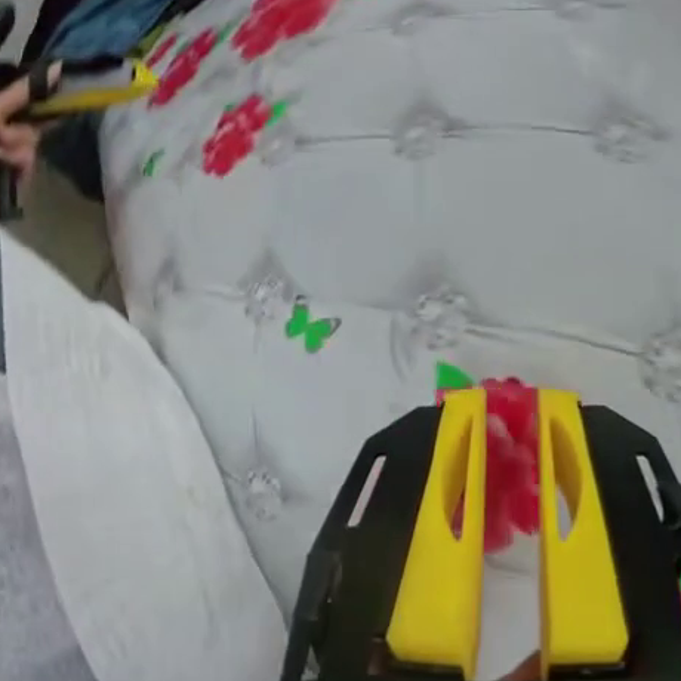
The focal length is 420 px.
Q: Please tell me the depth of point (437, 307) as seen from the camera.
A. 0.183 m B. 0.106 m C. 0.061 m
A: A
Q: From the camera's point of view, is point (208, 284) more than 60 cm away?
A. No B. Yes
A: A
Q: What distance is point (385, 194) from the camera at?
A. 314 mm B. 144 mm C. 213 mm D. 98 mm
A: C
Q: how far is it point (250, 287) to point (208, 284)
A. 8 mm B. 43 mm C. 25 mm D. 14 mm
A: B
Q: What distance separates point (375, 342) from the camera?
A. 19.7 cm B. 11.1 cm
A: A
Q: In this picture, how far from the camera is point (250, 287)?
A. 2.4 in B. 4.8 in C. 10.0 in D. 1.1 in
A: C
